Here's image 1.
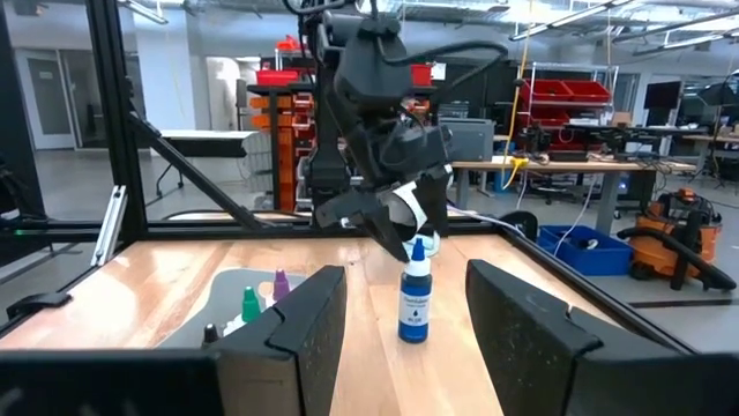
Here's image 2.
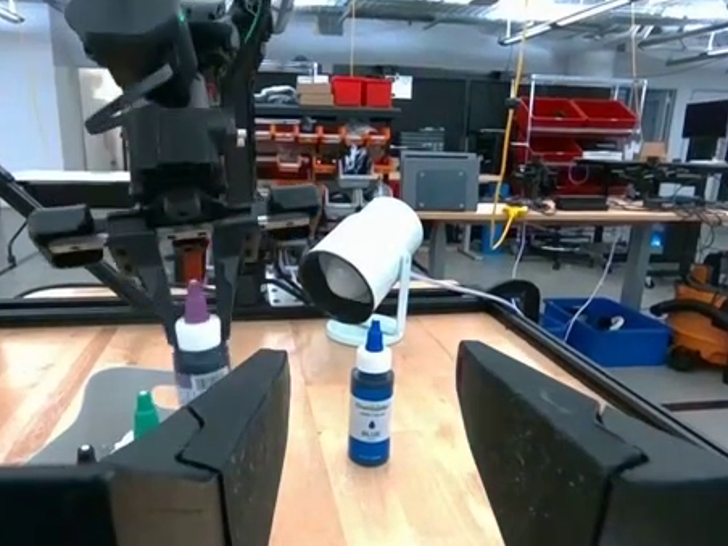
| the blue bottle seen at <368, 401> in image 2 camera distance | 0.39 m |
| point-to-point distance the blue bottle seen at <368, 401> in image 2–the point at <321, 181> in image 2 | 1.83 m |
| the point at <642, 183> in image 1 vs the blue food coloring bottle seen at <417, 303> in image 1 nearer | the blue food coloring bottle seen at <417, 303> in image 1 |
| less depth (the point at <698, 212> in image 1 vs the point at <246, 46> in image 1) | the point at <698, 212> in image 1 |
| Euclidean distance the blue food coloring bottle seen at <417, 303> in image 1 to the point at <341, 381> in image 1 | 0.11 m |
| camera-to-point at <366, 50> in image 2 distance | 4.44 m |
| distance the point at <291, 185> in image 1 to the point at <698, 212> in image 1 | 2.39 m |
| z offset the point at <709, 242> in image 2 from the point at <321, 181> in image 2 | 1.49 m |
